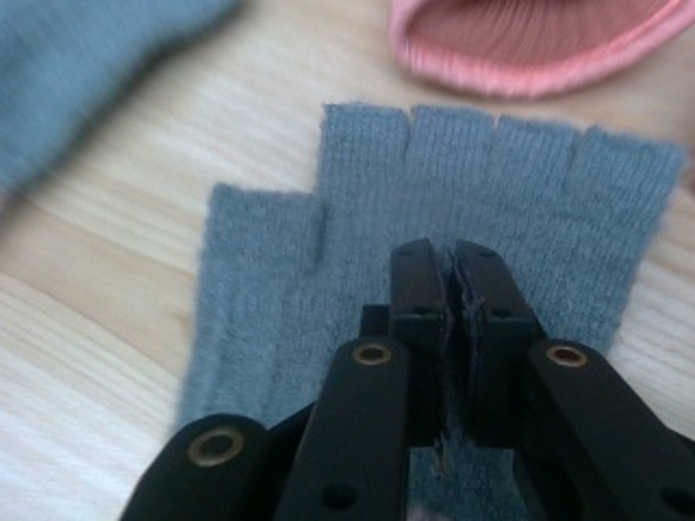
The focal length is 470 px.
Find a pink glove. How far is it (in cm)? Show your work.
Pixel: (504, 48)
Edges: (394, 48), (654, 48)
Size in pixels = 654 - 394 = 260 px
Actual size ≈ 7.6 cm
Depth = focal length × actual size / size in pixels = 470 × 7.6 / 260 = 13.7 cm
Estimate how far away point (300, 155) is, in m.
0.145
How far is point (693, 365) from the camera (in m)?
0.123
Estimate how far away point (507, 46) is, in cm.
14.0
